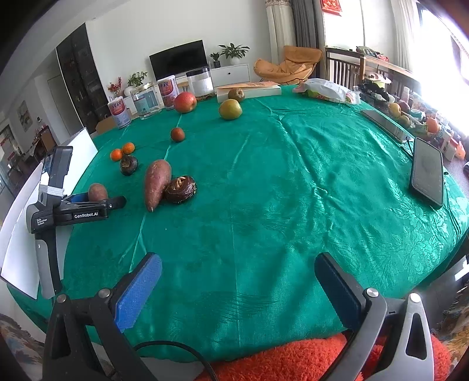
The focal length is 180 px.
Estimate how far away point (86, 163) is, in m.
0.389
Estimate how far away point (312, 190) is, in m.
0.217
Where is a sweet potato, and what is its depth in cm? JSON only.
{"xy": [157, 183], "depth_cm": 22.7}
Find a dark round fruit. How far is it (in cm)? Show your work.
Location: (180, 189)
Edge pixels: (173, 178), (185, 201)
Apparent size = √((185 - 173)² + (201 - 178)²) = 26 px
Real size ≈ 3.5 cm
Depth = focal length · real size / apparent size = 180 · 3.5 / 26 = 24.2 cm
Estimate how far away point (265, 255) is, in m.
0.171
